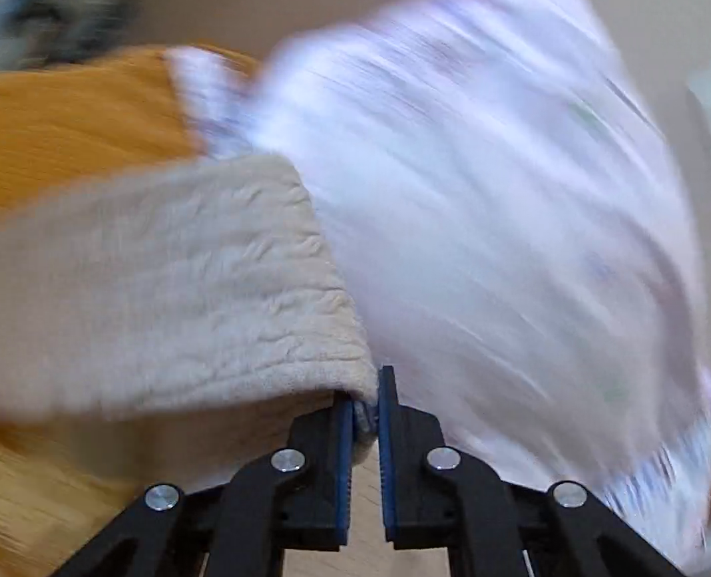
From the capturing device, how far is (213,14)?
1.281 ft

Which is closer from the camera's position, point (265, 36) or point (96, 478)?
point (96, 478)

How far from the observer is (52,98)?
0.174 meters

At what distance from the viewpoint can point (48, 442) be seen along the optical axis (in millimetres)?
122

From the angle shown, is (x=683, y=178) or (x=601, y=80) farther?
(x=683, y=178)

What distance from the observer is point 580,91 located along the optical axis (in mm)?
235

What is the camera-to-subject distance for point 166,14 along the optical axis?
0.402 meters

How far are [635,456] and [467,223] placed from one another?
335mm

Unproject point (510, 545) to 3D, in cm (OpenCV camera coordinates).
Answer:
(2.4, 4.0, 5.1)

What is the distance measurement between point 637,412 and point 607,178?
0.221m

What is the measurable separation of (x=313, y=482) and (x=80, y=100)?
0.832ft

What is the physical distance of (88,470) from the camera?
0.436ft

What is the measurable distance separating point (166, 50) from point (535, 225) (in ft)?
1.025

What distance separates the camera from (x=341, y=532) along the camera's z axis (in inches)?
2.49

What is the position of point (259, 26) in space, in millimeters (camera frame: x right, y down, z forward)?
(-110, -294, 383)

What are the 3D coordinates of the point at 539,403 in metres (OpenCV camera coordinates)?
(0.143, 0.090, 0.287)

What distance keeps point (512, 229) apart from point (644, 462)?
0.373 m

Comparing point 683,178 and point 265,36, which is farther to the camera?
point 265,36

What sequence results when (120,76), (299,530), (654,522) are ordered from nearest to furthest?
(299,530) → (120,76) → (654,522)

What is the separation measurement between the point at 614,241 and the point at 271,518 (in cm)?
27.1

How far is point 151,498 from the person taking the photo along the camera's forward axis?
6.2cm

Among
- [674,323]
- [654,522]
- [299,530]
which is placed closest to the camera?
[299,530]

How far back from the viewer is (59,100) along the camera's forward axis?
0.585ft
